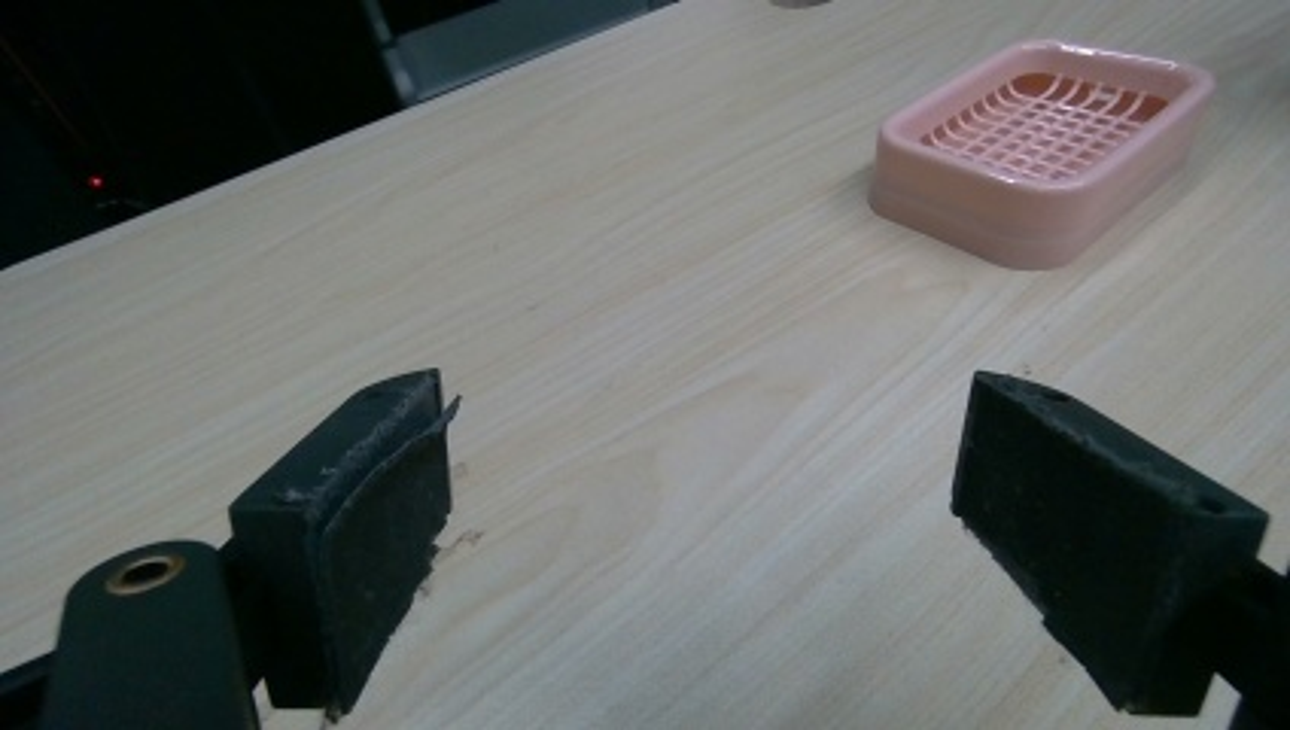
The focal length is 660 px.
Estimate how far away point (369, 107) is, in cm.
141.1
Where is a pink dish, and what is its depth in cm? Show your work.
Location: (1042, 144)
Endpoints: (883, 128), (1165, 177)
Apparent size = sqrt((1165 - 883)**2 + (177 - 128)**2) = 286 px
Actual size ~ 11.3 cm
Depth = focal length * actual size / apparent size = 660 * 11.3 / 286 = 26.1 cm
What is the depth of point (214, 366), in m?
0.276
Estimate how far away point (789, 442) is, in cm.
20.7
